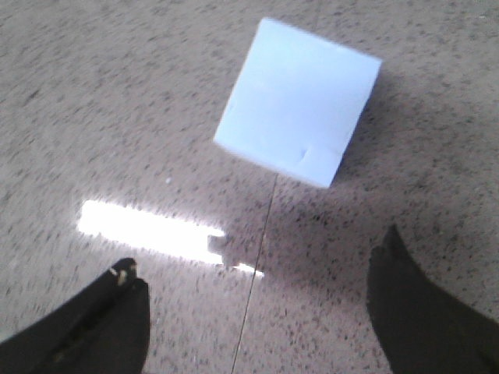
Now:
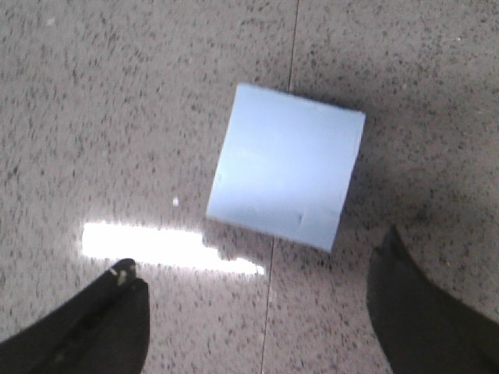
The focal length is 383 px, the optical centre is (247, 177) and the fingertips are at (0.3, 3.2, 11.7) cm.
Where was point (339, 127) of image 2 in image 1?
[354, 69]
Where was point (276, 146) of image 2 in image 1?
[291, 80]
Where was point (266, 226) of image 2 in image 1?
[268, 157]
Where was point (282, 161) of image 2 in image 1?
[294, 96]
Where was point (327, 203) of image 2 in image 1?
[332, 140]
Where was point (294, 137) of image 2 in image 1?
[309, 74]
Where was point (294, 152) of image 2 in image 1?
[307, 88]
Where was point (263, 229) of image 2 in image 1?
[265, 161]
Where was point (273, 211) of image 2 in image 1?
[278, 143]
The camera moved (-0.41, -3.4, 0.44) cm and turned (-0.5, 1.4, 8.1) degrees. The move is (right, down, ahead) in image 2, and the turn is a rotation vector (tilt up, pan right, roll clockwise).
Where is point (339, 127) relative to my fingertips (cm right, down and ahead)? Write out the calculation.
In image 1: (354, 69)
Lens distortion: small
With the camera's turn undone = (354, 69) rotated by (0.5, -1.4, -8.1) degrees = (328, 53)
Parallax in y = 53 − 127 = -74 px
Pixels from centre = 53 − 177 = -124 px
Depth = (focal length × move down − pixels from centre × move ahead) / parallax = (383 × (-3.4) − (-124) × 0.44) / (-74) = (-1302.2 − (-54.56)) / (-74) = -1247.64 / (-74) = 16.9 cm
Right of the camera = (x − centre x) × depth / focal length = (339 − 247) × 16.9 / 383 = 4.1 cm
Down from the camera = (y − centre y) × depth / focal length = (127 − 177) × 16.9 / 383 = -2.2 cm
Offset = (right, down, depth) − fingertips = (4.1, -2.2, 16.9) − (0.3, 3.2, 11.7) = (3.8, -5.4, 5.2) cm
Between the fingers? no
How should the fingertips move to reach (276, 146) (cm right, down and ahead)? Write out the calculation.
In image 1: (291, 80)
Lens distortion: small
With the camera's turn undone = (291, 80) rotated by (0.5, -1.4, -8.1) degrees = (267, 72)
Parallax in y = 72 − 146 = -74 px
Pixels from centre = 72 − 177 = -105 px
Depth = (focal length × move down − pixels from centre × move ahead) / parallax = (383 × (-3.4) − (-105) × 0.44) / (-74) = (-1302.2 − (-46.2)) / (-74) = -1256 / (-74) = 17.0 cm
Right of the camera = (x − centre x) × depth / focal length = (276 − 247) × 17.0 / 383 = 1.3 cm
Down from the camera = (y − centre y) × depth / focal length = (146 − 177) × 17.0 / 383 = -1.4 cm
Offset = (right, down, depth) − fingertips = (1.3, -1.4, 17.0) − (0.3, 3.2, 11.7) = (1.0, -4.6, 5.3) cm
Between the fingers? no
